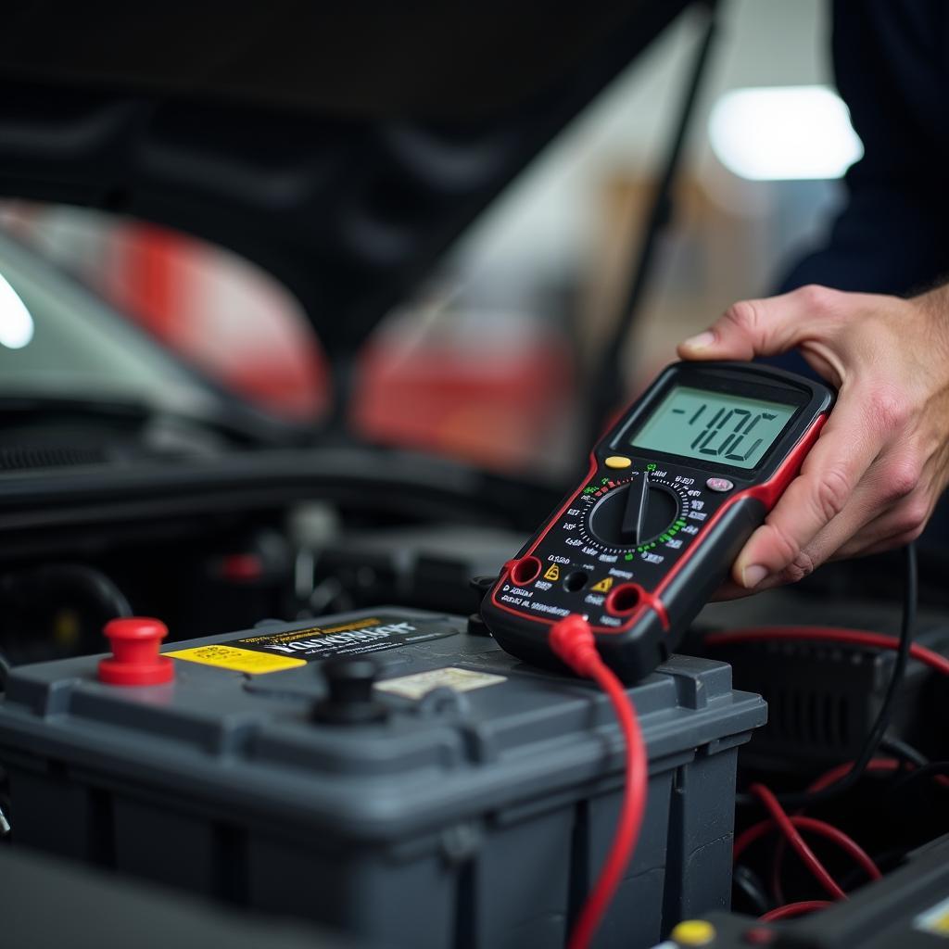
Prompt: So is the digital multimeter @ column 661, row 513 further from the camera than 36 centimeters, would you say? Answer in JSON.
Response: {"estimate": true}

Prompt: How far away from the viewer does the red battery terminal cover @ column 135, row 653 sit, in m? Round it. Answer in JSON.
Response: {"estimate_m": 0.71}

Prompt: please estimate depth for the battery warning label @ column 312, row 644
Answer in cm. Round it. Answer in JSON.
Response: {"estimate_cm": 77}

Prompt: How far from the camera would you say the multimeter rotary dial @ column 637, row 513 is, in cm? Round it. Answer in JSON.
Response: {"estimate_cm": 77}

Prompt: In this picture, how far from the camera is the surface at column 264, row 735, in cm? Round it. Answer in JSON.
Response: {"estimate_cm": 64}

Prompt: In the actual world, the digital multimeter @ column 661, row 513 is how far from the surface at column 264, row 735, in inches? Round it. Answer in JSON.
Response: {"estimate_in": 8}

